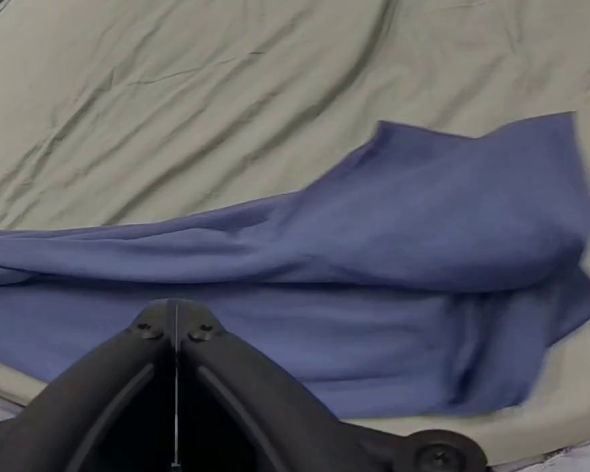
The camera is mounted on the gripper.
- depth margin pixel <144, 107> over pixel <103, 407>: 33.0 cm
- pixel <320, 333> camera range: 26.0 cm
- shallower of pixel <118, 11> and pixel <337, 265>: pixel <337, 265>
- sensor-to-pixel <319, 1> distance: 39.9 cm
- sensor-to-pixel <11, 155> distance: 42.8 cm
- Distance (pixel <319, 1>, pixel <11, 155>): 47.4 cm
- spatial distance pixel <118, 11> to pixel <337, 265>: 56.8 cm
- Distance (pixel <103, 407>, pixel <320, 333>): 20.2 cm
